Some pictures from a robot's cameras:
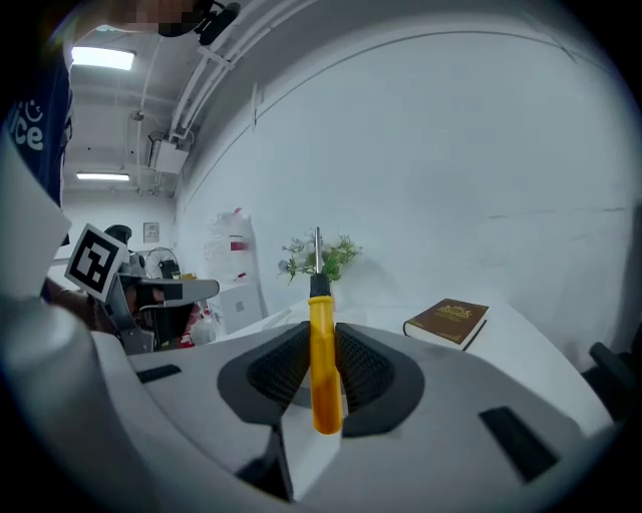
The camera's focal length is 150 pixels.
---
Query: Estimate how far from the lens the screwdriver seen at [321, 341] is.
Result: 100 mm
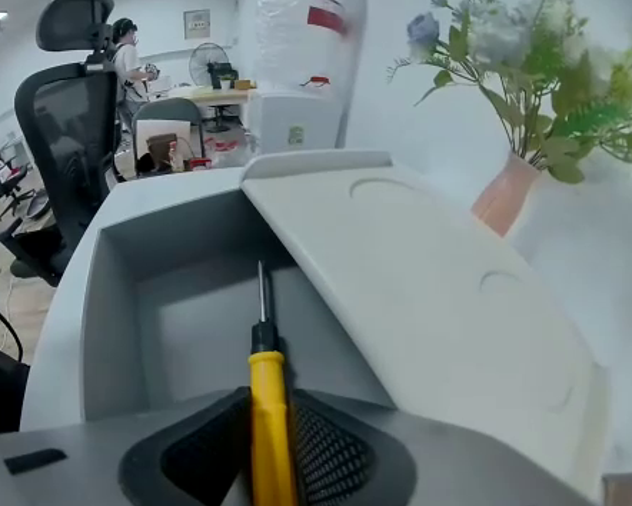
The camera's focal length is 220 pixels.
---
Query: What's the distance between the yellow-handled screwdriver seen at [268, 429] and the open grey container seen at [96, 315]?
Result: 106 mm
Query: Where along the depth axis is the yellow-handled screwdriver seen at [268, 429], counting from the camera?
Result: 83 mm
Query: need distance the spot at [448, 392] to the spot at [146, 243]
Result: 186 mm
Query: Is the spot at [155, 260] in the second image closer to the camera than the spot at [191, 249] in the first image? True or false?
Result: true
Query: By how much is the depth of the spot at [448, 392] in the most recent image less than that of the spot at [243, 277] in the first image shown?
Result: 926 mm
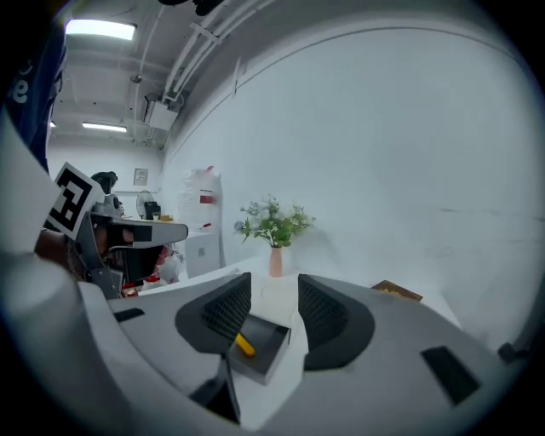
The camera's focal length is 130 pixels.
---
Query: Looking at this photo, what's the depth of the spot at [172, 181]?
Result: 2227 mm
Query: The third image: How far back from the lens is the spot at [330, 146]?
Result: 501 mm
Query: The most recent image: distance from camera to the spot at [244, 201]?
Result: 834 mm
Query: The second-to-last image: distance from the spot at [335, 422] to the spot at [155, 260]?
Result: 154 mm
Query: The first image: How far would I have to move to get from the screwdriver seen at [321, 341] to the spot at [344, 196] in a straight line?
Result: 645 mm
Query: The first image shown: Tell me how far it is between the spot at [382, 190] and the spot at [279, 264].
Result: 496 mm
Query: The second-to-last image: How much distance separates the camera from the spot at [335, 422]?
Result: 65 mm
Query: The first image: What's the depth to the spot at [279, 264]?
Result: 541 mm
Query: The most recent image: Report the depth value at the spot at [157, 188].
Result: 3586 mm
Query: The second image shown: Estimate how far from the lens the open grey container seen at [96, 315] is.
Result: 69 mm
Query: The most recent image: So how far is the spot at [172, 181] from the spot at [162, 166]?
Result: 2217 mm
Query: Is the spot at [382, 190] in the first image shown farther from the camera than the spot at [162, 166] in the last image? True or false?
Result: false
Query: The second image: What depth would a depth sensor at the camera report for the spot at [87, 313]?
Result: 63 mm
